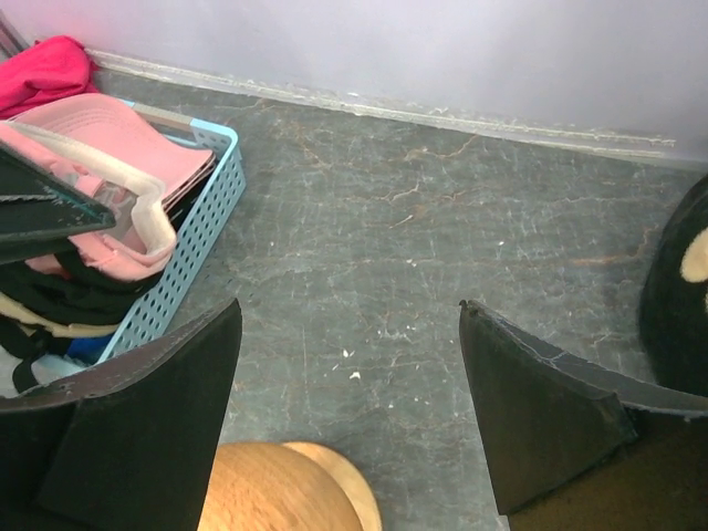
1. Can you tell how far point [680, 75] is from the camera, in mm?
465mm.
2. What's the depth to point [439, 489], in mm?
394mm.
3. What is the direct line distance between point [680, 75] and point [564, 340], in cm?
31.5cm.
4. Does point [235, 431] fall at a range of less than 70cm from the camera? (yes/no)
Yes.
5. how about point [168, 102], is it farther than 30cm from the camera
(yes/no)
Yes.
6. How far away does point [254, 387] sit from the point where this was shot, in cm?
44.0cm.
